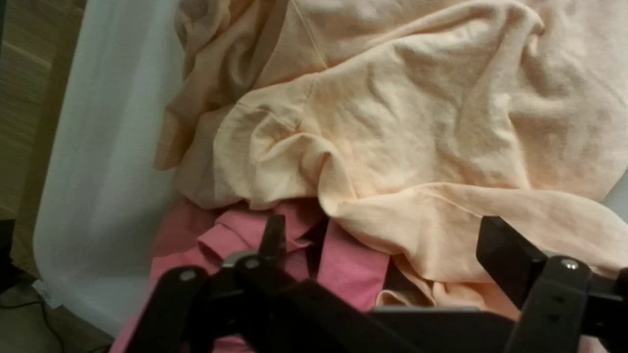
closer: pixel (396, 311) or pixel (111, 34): pixel (396, 311)
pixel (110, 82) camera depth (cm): 16.5
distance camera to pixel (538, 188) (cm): 18.8
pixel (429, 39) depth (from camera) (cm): 17.2
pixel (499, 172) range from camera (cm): 18.5
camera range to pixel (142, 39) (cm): 16.6
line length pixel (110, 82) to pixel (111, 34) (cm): 2.2
